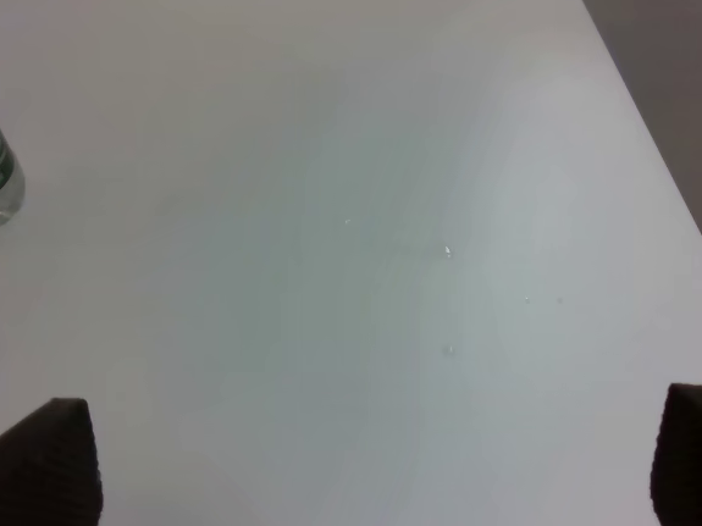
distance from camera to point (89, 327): 0.379 m.
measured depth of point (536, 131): 0.500 m.
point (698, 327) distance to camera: 0.403 m.
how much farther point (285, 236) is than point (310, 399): 0.066 m.
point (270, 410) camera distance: 0.355 m.
